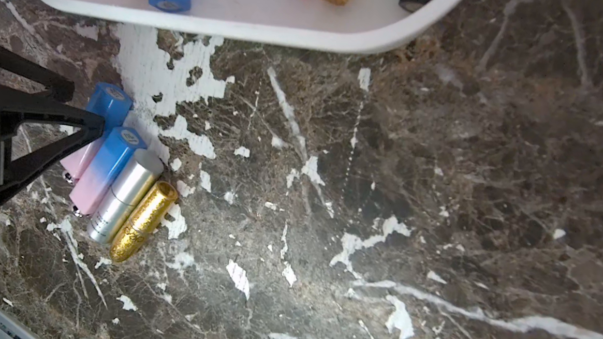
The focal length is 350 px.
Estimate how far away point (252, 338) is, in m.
0.248
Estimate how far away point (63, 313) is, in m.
0.323
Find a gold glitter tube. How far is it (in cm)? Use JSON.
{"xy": [162, 195], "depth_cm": 24.0}
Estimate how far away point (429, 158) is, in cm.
18.9
